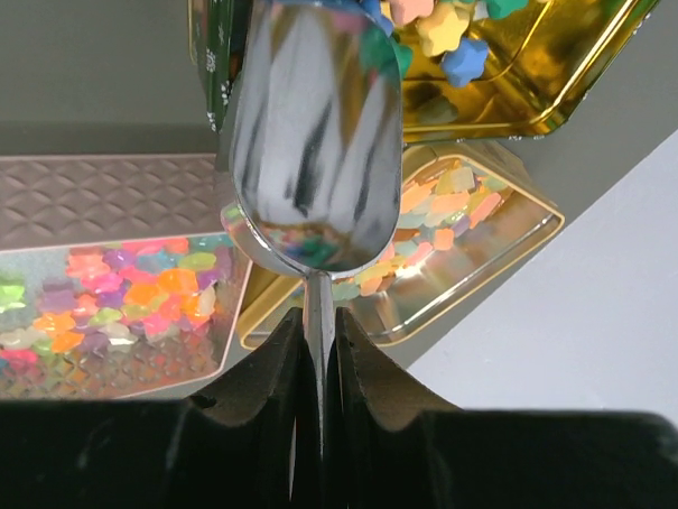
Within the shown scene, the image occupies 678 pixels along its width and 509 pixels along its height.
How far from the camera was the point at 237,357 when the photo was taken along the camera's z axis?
43.1 cm

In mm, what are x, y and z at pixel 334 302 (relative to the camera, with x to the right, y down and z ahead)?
(-4, 42, 390)

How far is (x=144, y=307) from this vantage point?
0.927 feet

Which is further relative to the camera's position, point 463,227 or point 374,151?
point 463,227

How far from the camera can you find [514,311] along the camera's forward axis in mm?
552

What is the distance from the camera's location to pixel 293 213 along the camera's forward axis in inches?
5.26

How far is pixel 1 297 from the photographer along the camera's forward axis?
0.232m

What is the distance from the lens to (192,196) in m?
0.199

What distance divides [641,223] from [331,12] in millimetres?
413

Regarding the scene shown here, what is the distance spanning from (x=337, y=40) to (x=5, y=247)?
0.455ft

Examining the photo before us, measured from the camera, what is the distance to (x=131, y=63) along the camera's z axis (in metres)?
0.168

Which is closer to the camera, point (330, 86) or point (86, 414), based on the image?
point (86, 414)

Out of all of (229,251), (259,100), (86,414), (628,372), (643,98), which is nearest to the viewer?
(86,414)

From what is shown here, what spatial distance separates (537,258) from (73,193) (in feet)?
1.593

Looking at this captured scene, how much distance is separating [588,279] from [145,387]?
44.2cm

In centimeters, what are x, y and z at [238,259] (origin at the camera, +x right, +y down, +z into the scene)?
(-5.7, 0.3, 24.8)

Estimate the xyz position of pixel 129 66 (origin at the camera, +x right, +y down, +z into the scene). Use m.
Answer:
(-0.082, -0.074, 0.169)

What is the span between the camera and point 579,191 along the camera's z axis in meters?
0.422

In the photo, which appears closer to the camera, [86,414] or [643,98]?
[86,414]

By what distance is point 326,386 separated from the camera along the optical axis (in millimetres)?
101

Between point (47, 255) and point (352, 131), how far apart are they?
0.580ft

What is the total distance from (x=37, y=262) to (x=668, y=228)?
1.623 feet

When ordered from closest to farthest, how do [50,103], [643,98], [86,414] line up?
[86,414], [50,103], [643,98]
